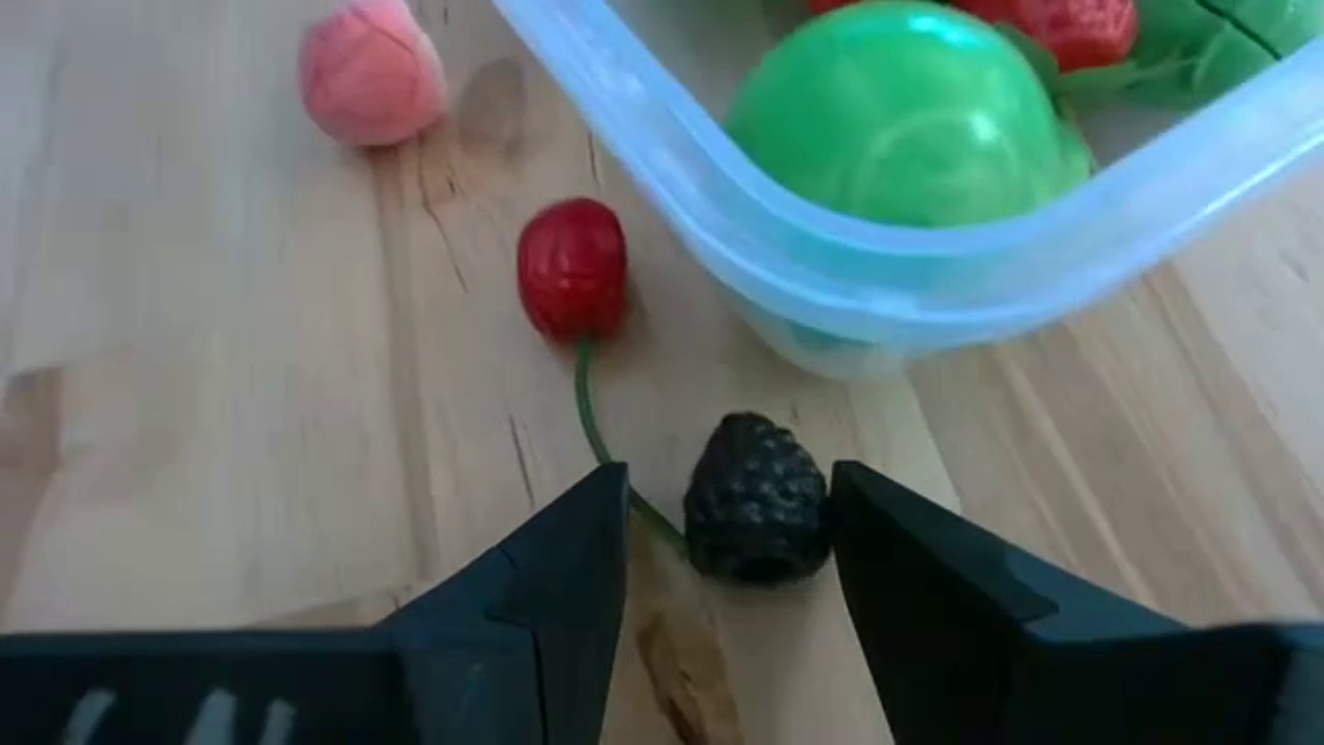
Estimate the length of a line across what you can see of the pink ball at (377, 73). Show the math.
Actual span ~ 2.8 cm
Endpoints: (298, 73), (443, 73)
Span in the image = 443 - 298 = 145 px
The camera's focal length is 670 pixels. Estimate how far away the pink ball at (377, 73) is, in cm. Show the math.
Distance from the camera = focal length * actual span / span in the image = 670 * 2.8 / 145 = 12.9 cm
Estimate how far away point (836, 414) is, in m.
0.119
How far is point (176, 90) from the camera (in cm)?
16.6
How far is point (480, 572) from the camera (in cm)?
6.8
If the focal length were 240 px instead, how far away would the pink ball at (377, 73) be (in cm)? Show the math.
Distance from the camera = focal length * actual span / span in the image = 240 * 2.8 / 145 = 4.6 cm
